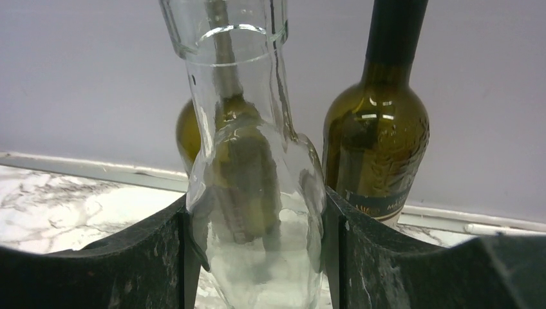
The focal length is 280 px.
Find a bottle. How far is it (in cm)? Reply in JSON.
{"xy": [376, 121], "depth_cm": 17.7}
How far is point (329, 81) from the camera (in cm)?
29.9
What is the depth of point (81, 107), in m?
0.408
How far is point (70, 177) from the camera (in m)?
0.450
